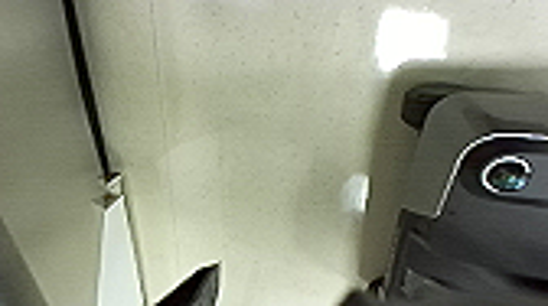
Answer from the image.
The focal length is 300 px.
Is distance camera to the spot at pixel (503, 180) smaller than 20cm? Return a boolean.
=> False
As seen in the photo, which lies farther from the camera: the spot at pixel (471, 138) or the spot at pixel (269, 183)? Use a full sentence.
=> Looking at the spot at pixel (471, 138) and the spot at pixel (269, 183), the one further back is the spot at pixel (269, 183).
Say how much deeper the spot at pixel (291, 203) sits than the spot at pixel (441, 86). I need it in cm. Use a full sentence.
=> Subtracting the depth of the spot at pixel (441, 86) from that of the spot at pixel (291, 203) gives 28.6cm.
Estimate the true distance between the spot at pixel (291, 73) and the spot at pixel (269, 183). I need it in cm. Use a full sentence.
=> The distance of the spot at pixel (291, 73) from the spot at pixel (269, 183) is about 30.5cm.
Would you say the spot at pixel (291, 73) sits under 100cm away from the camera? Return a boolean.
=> True
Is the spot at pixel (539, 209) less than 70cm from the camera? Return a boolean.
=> True
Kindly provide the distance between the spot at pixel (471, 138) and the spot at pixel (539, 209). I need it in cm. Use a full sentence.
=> The direct distance between the spot at pixel (471, 138) and the spot at pixel (539, 209) works out to 14.7cm.
